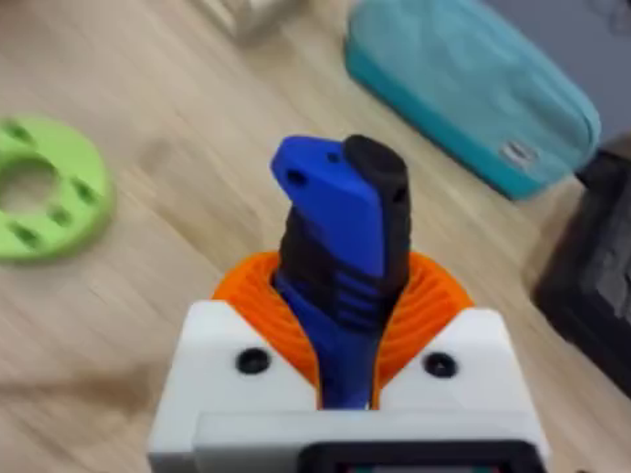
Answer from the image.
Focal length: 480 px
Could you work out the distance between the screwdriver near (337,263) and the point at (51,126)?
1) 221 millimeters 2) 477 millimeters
1) 221 millimeters

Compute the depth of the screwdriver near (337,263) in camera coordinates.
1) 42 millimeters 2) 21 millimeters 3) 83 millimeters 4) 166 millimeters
4) 166 millimeters

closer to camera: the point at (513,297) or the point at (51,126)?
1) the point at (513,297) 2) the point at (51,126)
2) the point at (51,126)

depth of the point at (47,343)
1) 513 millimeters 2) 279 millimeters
2) 279 millimeters

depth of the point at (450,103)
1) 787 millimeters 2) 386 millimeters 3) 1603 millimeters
2) 386 millimeters

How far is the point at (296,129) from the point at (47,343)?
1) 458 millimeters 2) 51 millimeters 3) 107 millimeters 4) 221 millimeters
4) 221 millimeters

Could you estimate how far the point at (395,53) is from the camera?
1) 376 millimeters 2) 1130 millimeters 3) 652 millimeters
1) 376 millimeters

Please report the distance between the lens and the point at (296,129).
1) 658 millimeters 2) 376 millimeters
2) 376 millimeters

